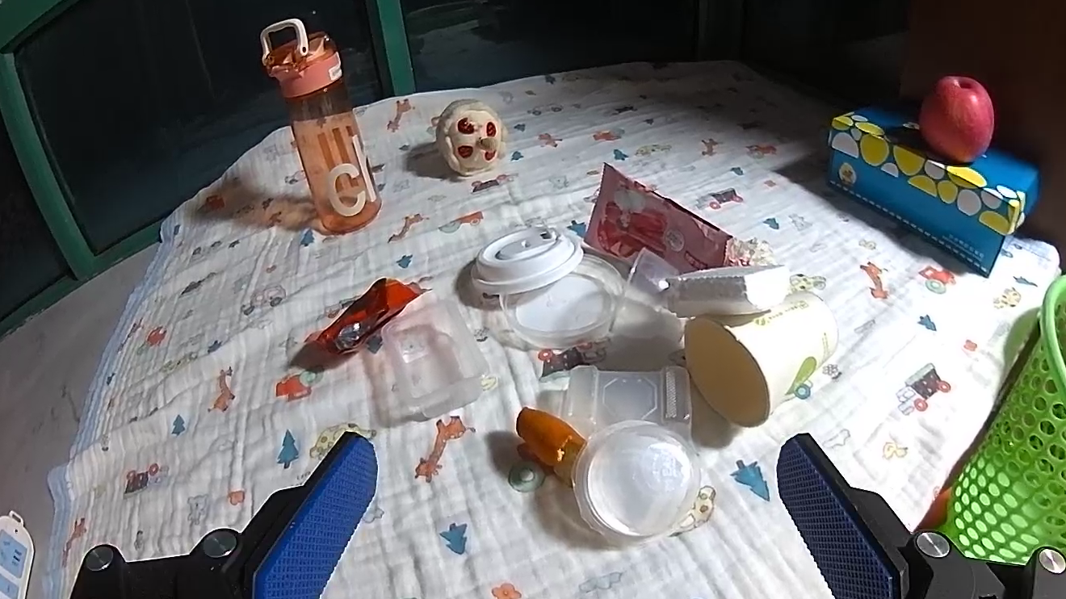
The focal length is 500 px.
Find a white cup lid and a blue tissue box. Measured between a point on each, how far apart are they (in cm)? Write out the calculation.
White cup lid: pixel (530, 258), depth ≈ 37.7 cm
Blue tissue box: pixel (961, 207), depth ≈ 35.8 cm
Gap in the image plane ≈ 39.7 cm
Depth gap = 37.7 - 35.8 = 1.9 cm
Distance = √(gap in the image plane² + depth gap²) = √(39.7² + 1.9²) = 39.7 cm
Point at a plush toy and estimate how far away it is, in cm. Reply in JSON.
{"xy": [467, 131], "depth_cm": 52.8}
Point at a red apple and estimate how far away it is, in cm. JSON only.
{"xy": [957, 116], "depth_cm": 33.8}
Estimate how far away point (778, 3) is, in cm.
75.7
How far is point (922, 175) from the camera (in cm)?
38.5
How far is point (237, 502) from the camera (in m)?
0.260
